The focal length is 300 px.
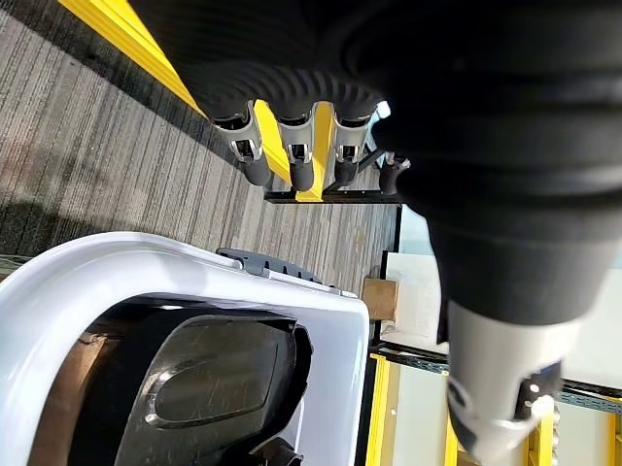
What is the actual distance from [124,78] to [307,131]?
1.991ft

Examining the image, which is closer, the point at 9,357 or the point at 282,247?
the point at 9,357

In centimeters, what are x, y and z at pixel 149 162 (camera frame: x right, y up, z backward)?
(-34.1, 17.7, -61.6)

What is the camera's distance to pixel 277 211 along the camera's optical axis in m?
1.001

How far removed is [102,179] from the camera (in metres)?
0.542

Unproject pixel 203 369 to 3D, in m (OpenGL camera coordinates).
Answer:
(-0.093, -0.097, -0.248)

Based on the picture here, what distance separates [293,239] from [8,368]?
99.2 centimetres

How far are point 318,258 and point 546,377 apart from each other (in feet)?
3.921

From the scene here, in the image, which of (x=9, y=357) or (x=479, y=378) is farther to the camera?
(x=9, y=357)

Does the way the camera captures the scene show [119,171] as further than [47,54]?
Yes

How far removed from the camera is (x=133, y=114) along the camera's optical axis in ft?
1.921

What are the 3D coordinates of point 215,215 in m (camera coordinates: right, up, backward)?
(-0.261, 0.090, -0.773)

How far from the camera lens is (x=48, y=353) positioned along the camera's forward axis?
0.109m

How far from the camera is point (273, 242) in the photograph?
988 mm

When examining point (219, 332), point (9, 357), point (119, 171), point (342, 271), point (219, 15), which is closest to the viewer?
point (219, 15)

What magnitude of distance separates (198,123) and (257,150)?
2.182ft

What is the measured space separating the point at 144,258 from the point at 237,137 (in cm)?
6.9

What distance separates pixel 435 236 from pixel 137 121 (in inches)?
27.25

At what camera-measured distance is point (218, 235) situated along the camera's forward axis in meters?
0.786

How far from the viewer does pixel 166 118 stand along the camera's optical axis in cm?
64.5

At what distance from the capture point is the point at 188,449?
0.239 m

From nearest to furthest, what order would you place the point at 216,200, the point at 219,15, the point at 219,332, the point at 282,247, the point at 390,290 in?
the point at 219,15
the point at 219,332
the point at 216,200
the point at 282,247
the point at 390,290

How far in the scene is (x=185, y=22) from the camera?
6.5 centimetres
